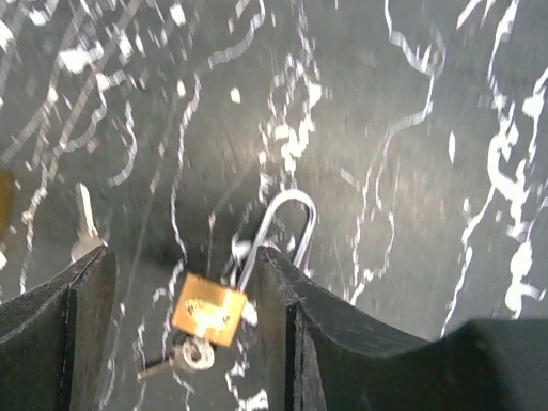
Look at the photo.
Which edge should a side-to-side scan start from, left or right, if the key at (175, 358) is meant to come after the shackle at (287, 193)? right
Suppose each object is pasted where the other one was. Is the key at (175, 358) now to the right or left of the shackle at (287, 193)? right
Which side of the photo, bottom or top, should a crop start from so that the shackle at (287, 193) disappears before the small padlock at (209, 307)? top
